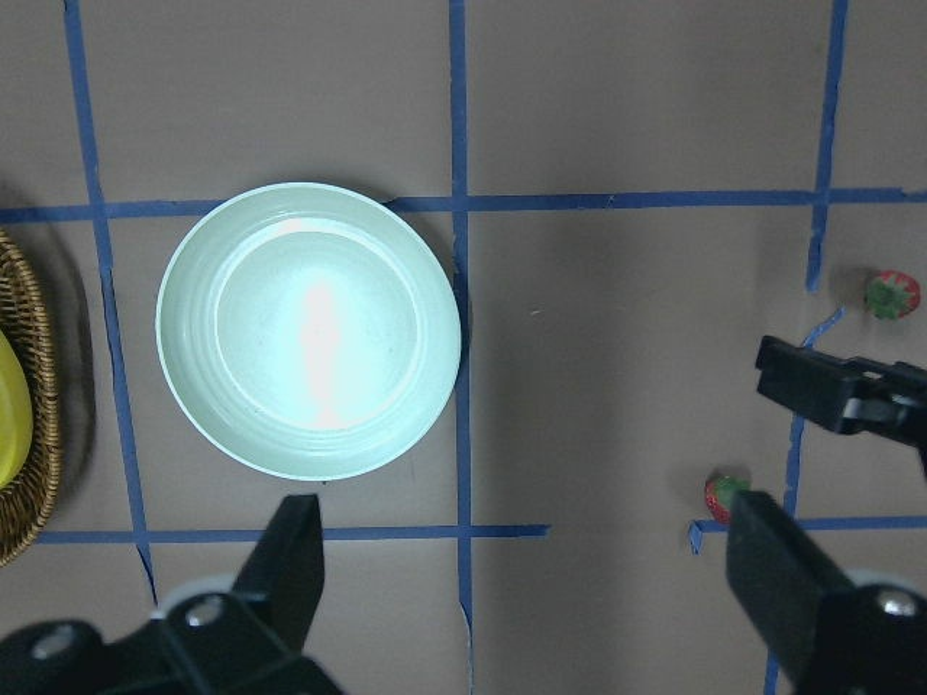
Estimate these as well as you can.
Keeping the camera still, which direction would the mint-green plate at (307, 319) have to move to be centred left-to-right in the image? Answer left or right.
Right
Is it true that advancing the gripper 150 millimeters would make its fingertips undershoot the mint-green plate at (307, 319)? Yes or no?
Yes
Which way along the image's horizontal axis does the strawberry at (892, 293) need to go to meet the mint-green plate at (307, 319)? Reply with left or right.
Left
